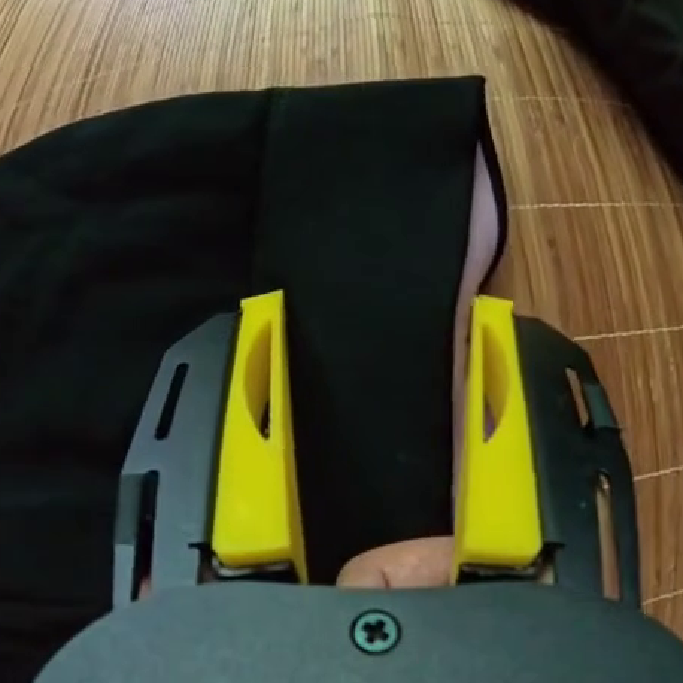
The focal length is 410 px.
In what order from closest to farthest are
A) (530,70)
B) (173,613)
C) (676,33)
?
(173,613)
(676,33)
(530,70)

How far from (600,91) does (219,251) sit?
0.23m

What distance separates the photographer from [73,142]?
19.0cm

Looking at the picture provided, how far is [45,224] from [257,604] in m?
0.22

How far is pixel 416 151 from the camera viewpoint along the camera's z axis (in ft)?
0.56

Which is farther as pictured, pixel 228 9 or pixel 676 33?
pixel 228 9

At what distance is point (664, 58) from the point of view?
137 mm

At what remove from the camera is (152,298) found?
0.567 ft

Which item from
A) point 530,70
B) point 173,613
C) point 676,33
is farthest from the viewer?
point 530,70

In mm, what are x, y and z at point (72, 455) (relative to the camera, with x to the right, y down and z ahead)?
(-122, 52, 165)

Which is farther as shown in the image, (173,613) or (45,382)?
(45,382)

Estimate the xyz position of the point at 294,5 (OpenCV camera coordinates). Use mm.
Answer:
(-36, -212, 213)

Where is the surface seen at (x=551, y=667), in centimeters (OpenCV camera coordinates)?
(2.5, 4.2, 3.9)

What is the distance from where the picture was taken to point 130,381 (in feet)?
0.55

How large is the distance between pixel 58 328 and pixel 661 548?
0.31 meters

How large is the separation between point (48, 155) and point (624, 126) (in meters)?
0.33

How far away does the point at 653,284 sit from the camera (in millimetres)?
166

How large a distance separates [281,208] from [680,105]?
0.687ft

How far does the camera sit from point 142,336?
0.17 m

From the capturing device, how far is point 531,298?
6.81 inches

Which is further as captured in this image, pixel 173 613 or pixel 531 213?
pixel 531 213

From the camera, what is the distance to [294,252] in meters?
0.17

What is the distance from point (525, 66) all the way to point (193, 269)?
211 mm
